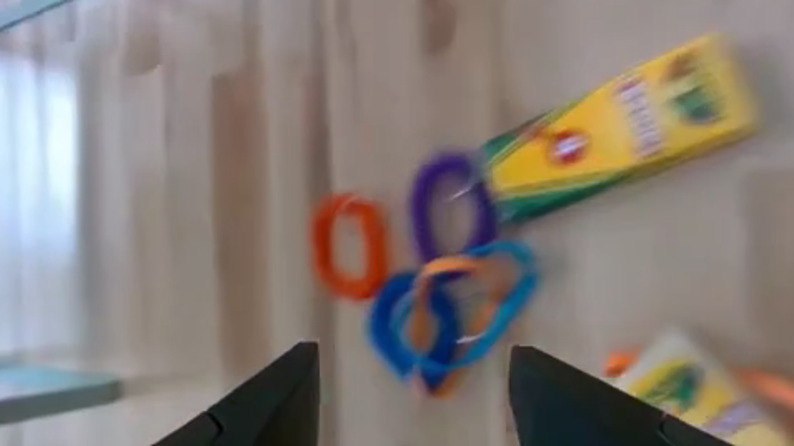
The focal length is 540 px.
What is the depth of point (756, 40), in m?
0.199
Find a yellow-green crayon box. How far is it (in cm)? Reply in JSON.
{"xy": [671, 110], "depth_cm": 20.1}
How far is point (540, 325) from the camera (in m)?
0.238
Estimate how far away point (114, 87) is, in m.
0.384
